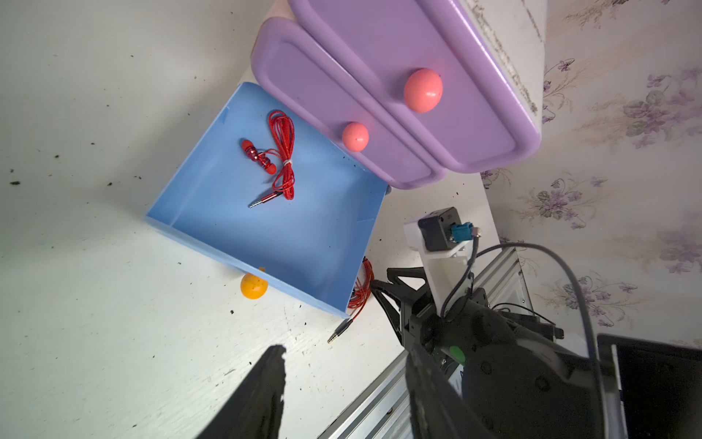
For the fingers to line up with the drawer at x=314, y=212, the hand should shift 4.1 centimetres to the left.
The axial distance from the jaws to the drawer at x=314, y=212 is 22.5 centimetres.
